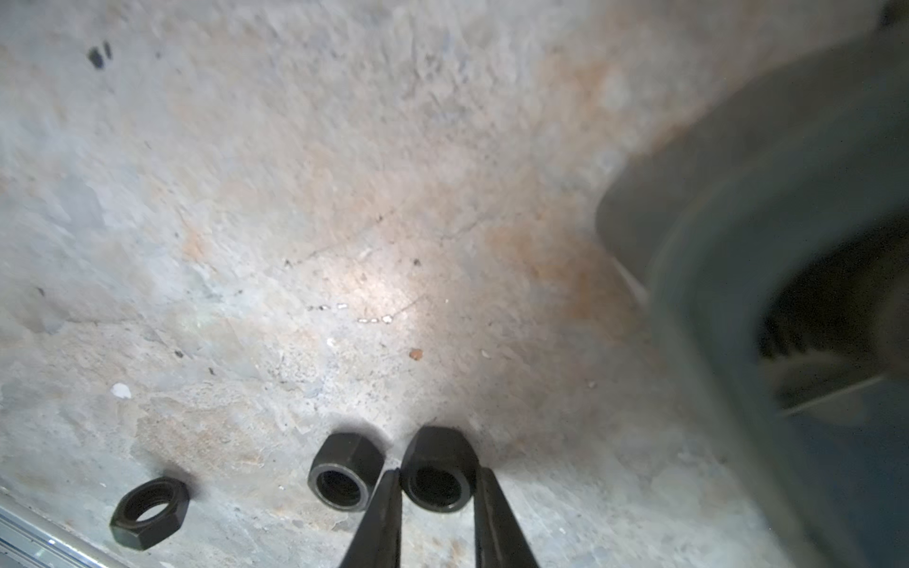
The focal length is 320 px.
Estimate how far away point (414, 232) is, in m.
0.078
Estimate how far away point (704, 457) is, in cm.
8.6
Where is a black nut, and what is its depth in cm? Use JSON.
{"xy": [137, 533], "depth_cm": 11.8}
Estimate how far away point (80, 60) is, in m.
0.078
